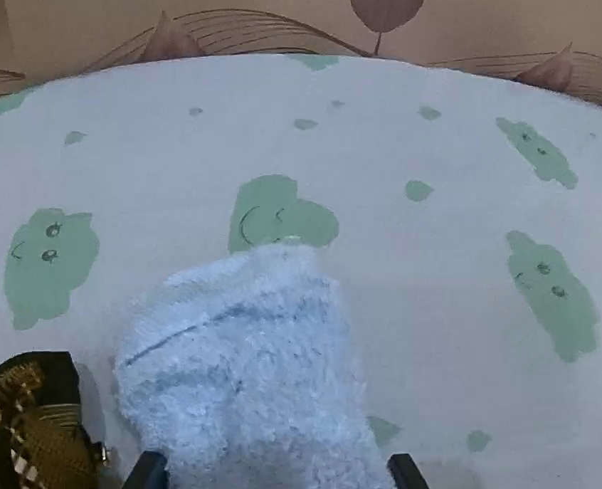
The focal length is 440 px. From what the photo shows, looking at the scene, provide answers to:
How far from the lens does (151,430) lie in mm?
97

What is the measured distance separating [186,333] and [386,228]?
10.6 centimetres

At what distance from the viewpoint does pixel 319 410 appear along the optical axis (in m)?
0.09

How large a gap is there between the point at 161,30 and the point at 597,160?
0.31 m

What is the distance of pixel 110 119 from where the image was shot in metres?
0.24

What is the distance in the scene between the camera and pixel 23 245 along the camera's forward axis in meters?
0.17

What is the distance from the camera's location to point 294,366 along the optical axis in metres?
0.10

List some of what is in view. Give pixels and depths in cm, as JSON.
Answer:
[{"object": "cloud-print tablecloth", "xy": [425, 293], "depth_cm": 16.3}, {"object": "fluffy light-blue sock", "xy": [255, 421], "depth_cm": 9.3}, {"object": "brown patterned fabric pouch", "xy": [18, 455], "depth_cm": 8.6}]

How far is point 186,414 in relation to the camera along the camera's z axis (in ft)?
0.32

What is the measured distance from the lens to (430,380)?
0.14 m

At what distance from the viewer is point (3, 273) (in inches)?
6.19

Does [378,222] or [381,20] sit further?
[381,20]

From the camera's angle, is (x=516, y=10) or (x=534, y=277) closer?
(x=534, y=277)

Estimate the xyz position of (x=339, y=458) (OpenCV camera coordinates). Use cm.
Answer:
(0.9, 4.6, 8.6)

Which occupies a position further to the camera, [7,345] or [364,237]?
[364,237]

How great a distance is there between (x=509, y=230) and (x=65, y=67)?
303mm

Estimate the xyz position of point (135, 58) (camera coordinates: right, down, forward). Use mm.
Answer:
(-112, -138, 277)

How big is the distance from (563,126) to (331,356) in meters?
0.29
